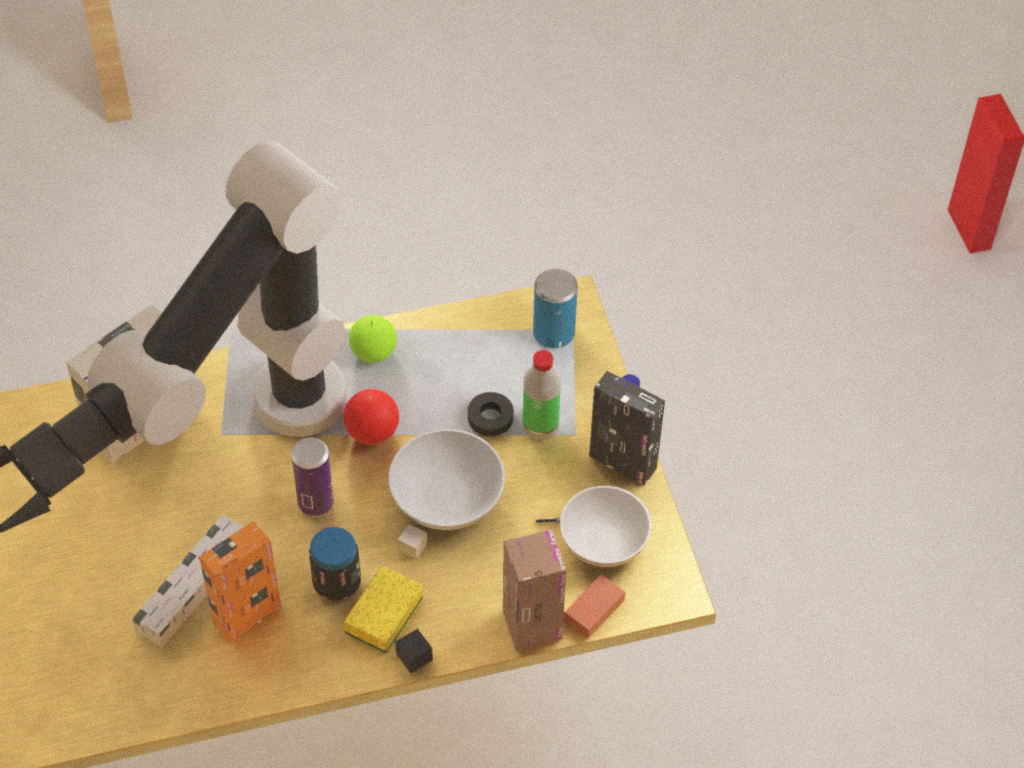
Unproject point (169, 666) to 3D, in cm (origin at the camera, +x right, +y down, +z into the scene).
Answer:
(-47.5, 39.2, 287.1)

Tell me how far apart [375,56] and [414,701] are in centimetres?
154.1

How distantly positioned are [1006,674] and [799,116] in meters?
1.335

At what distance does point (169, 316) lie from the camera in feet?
8.929

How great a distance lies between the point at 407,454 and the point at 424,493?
0.205 ft

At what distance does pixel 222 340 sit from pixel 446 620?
1224mm

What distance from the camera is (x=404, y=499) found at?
3014mm

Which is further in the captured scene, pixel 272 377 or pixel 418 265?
pixel 418 265

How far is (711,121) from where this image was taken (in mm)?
4323

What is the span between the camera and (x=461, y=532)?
300.4cm

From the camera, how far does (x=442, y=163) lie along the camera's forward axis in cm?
424.6

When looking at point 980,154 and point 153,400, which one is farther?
point 980,154

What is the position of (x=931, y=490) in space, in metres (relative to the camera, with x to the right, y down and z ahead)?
(0.768, 0.195, 3.785)

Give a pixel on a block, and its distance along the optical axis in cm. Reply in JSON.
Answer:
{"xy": [414, 650], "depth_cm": 284.7}

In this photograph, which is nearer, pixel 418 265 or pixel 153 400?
pixel 153 400

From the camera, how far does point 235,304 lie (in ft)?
8.988

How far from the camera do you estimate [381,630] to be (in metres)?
2.872

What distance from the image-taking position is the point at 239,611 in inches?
112.32
